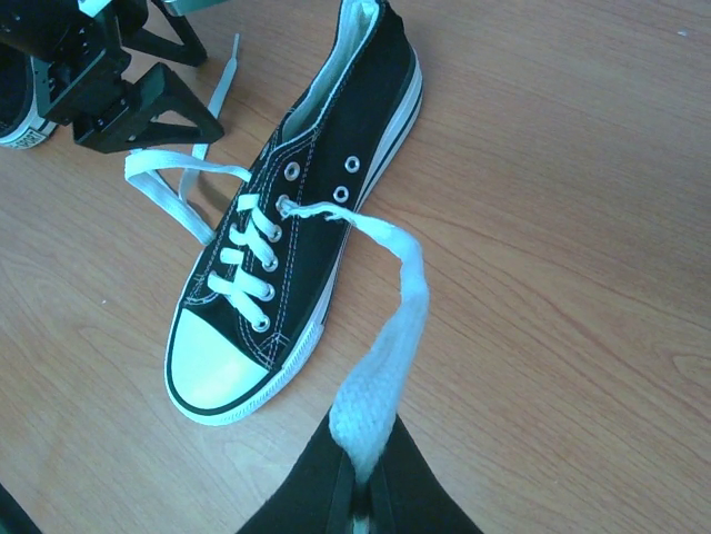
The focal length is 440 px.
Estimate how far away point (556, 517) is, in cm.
21.8
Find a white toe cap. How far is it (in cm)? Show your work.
Location: (213, 373)
Edges: (181, 397), (226, 340)
Span in the image = sqrt((226 - 181)^2 + (397 - 340)^2) = 73 px
Real span: about 4.2 cm
Distance = focal length * real span / span in the image = 440 * 4.2 / 73 = 25.3 cm
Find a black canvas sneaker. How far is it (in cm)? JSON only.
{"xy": [252, 306], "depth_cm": 23.2}
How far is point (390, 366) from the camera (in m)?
0.092
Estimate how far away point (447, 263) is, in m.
0.253
